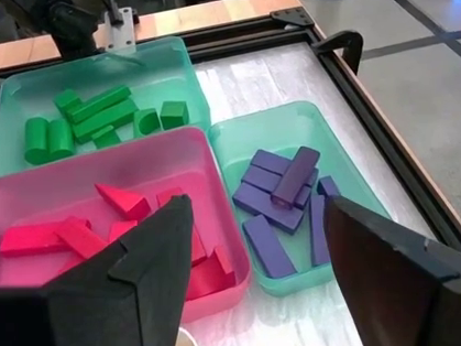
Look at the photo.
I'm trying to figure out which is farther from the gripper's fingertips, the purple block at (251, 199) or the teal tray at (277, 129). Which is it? The teal tray
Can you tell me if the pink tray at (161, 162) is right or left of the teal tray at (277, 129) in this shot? Left
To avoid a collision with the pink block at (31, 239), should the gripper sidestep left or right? Right
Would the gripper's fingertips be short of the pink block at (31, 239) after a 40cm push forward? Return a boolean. False
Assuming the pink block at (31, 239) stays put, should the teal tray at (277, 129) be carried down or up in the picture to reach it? Down
